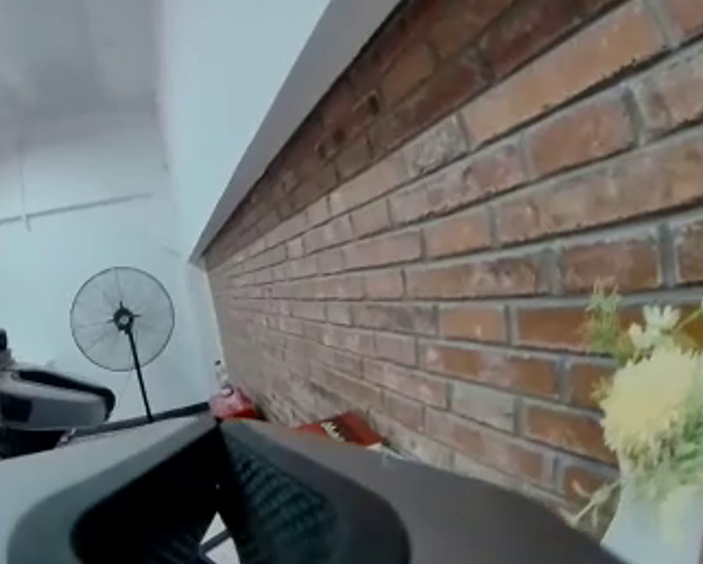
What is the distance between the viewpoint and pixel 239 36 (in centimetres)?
54.8

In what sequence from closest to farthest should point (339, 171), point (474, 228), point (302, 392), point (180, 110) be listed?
1. point (474, 228)
2. point (339, 171)
3. point (302, 392)
4. point (180, 110)

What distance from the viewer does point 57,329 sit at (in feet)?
6.94

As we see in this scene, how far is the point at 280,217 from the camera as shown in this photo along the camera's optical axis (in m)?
0.97

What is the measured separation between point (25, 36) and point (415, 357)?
119.21 inches

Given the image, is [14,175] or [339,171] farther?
[14,175]

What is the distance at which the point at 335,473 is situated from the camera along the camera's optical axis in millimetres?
78

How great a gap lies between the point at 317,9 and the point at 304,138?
0.40 metres

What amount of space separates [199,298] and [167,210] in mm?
906

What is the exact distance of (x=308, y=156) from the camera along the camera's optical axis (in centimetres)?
74.2

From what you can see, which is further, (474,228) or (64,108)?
(64,108)

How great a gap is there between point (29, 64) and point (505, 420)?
3.40 metres

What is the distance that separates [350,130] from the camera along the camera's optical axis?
58.8 cm

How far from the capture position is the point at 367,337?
695 millimetres

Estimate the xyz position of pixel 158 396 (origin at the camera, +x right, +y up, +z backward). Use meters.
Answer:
(-1.688, -1.108, -2.576)

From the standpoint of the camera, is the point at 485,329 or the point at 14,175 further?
the point at 14,175

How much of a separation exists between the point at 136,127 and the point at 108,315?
1923 millimetres

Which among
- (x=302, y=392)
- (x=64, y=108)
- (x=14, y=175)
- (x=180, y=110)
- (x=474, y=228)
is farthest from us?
(x=64, y=108)

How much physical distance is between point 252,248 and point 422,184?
96.3cm

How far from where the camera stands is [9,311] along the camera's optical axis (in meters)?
1.87

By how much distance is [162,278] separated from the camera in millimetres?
2638

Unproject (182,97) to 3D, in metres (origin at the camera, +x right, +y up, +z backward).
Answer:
(-0.749, 0.901, -1.284)

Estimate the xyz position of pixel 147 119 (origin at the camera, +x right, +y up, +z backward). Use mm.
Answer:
(-1914, 1657, -2584)
